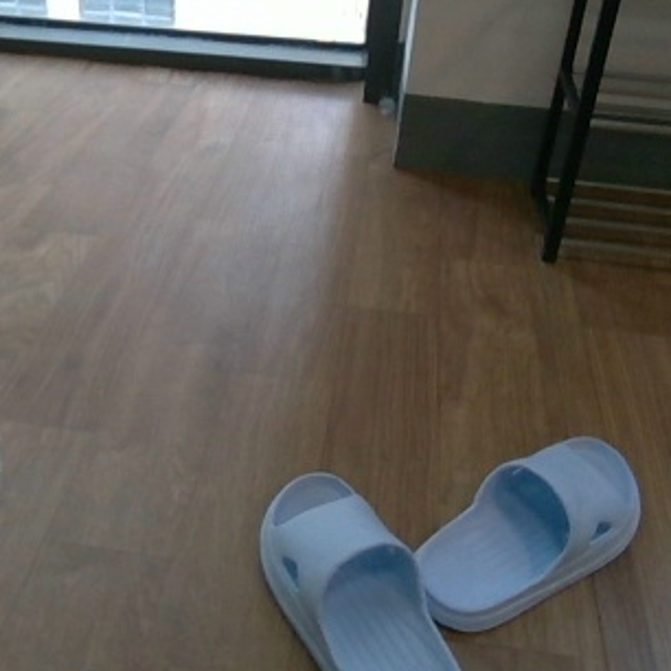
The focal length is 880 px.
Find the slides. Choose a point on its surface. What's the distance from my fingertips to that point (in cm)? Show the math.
Where the fingertips would meet: at (341, 444), depth ≈ 10.2 cm
Slides: at (362, 617), depth ≈ 62.3 cm
Ahead = object depth - fingertip depth = 62.3 - 10.2 = 52.1 cm
Right of the fingertips ≈ 6.1 cm
Down from the fingertips ≈ 23.4 cm
Total distance = √(ahead² + right² + down²) = √(52.1² + 6.1² + 23.4²) = 57.4 cm
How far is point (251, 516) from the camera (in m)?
0.740
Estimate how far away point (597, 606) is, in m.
0.677
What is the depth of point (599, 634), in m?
0.656
